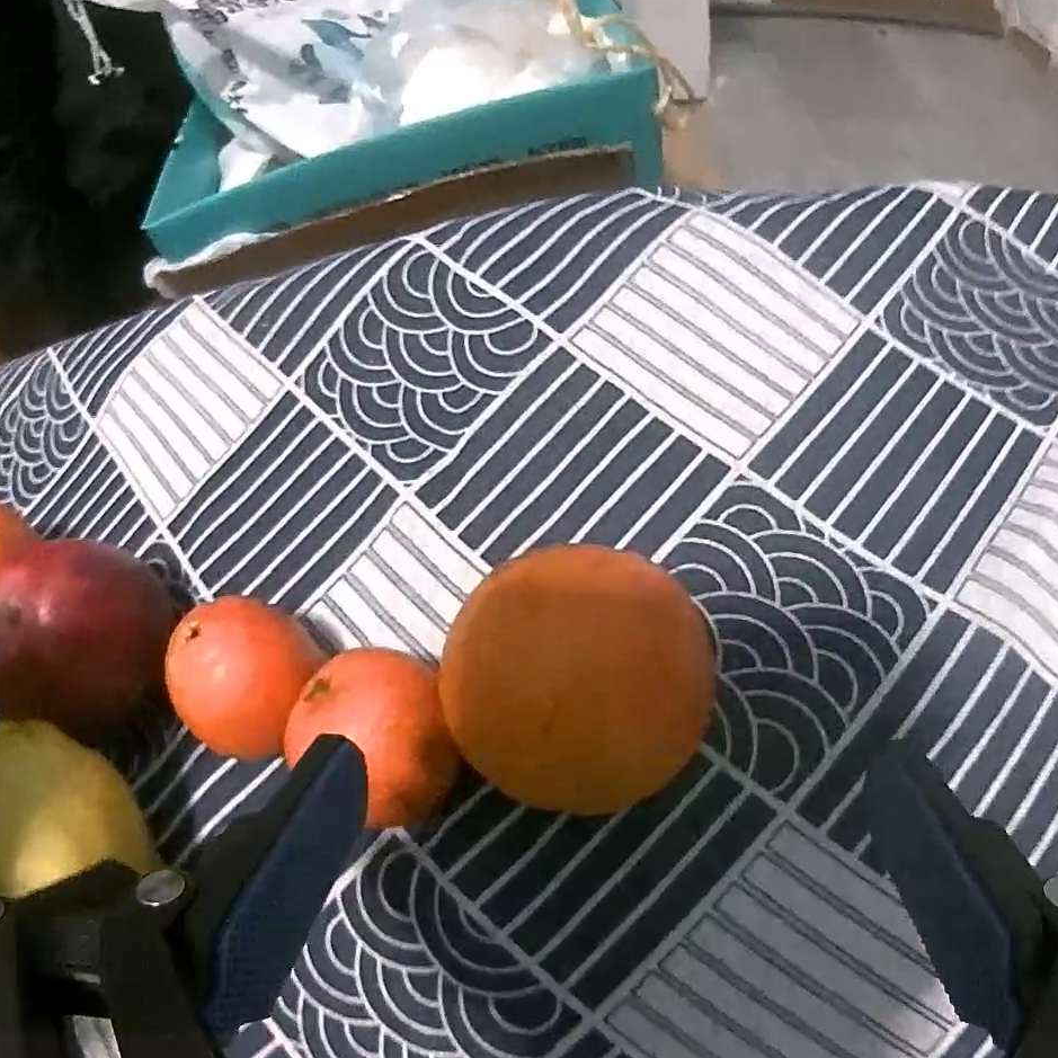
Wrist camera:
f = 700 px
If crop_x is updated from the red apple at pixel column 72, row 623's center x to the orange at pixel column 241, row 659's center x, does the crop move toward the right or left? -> right
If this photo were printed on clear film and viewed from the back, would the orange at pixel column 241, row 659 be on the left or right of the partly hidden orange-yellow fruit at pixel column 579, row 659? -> right
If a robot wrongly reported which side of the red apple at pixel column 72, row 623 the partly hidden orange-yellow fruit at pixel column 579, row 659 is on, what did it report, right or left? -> left
